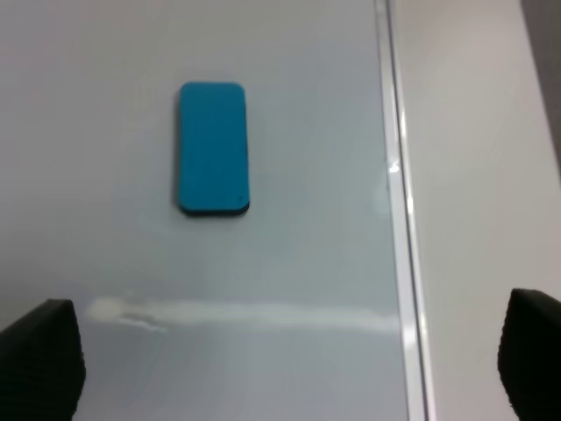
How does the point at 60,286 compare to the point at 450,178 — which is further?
the point at 450,178

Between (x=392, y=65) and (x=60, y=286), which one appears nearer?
(x=60, y=286)

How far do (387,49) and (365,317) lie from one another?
0.838 feet

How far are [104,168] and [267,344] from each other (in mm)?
183

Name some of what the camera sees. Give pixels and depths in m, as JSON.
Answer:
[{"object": "eraser", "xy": [212, 147], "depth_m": 0.404}]

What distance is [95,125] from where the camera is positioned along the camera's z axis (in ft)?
1.412

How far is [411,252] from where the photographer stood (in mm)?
414

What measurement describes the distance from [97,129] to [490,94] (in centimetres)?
34.5

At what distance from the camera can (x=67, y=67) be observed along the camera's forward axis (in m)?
0.452

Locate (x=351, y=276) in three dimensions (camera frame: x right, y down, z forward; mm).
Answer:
(51, 49, 398)

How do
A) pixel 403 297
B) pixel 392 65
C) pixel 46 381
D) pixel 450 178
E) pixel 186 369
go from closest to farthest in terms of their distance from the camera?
pixel 46 381 → pixel 186 369 → pixel 403 297 → pixel 450 178 → pixel 392 65

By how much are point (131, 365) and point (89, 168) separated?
6.07 inches

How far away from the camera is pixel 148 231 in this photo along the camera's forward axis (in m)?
0.396

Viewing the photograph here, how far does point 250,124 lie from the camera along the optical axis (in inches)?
17.63

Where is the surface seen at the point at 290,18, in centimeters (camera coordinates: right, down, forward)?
(0.8, -18.1, 50.4)

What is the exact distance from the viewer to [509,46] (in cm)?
52.0

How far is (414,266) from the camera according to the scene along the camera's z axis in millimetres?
409

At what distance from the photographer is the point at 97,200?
15.81 inches
